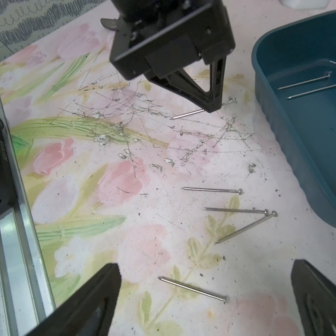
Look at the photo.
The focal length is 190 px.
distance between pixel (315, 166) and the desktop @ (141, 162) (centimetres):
21.2
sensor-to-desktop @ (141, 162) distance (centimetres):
27.9
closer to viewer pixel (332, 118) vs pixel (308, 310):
pixel (308, 310)
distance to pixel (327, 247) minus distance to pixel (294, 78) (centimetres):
-8.5
